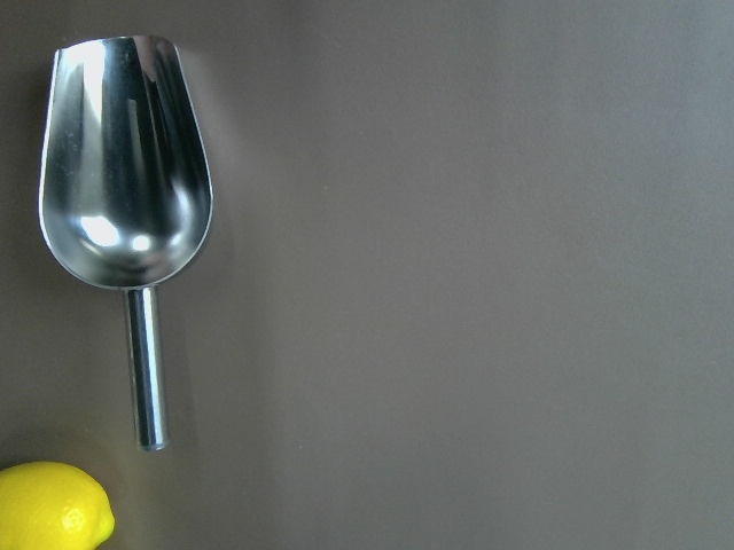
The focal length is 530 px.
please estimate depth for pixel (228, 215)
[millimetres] 337mm.
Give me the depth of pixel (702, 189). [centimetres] 33.6cm.
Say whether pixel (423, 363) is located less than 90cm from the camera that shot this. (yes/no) Yes.
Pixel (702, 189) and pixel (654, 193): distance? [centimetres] 3.1cm.
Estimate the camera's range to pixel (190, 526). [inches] 15.0in.
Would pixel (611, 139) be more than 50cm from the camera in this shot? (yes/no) No.
